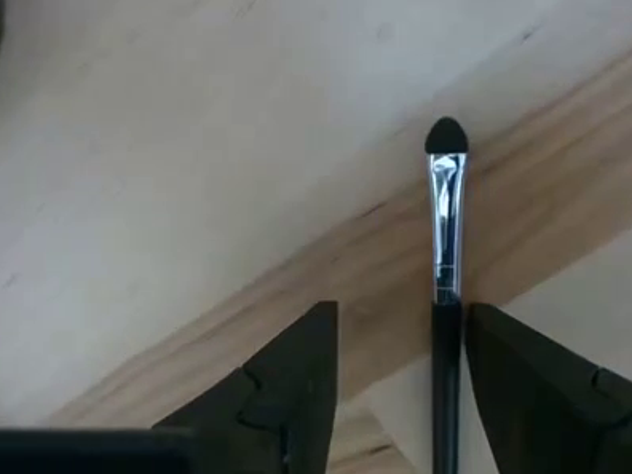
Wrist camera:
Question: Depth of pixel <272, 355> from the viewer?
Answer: 7.9 cm

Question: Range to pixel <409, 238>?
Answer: 10.5 cm

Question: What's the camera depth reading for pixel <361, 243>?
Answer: 10.8 cm

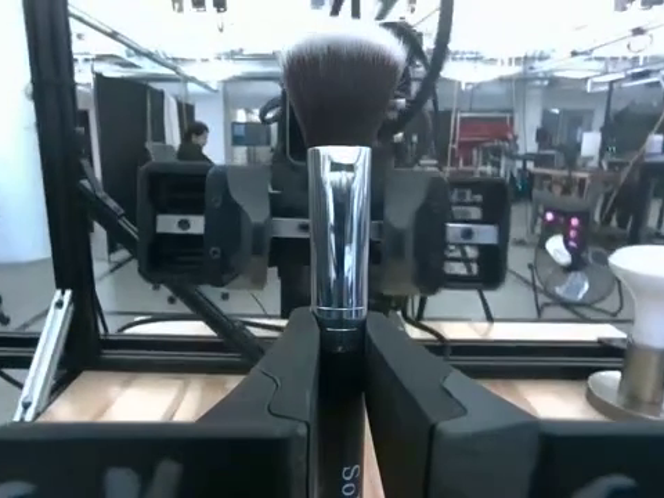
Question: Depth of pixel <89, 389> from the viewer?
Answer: 49.4 cm

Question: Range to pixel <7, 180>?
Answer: 341.3 cm

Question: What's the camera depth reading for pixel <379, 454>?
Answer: 8.9 cm

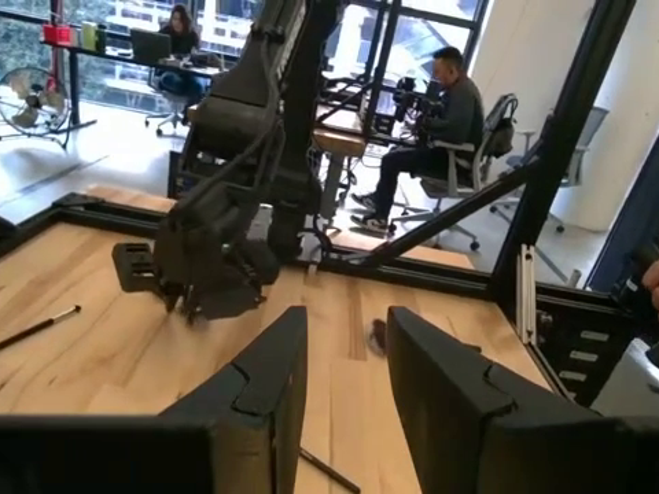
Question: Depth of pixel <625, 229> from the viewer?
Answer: 269.2 cm

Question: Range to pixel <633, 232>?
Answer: 261.7 cm

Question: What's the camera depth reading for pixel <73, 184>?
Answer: 297.7 cm

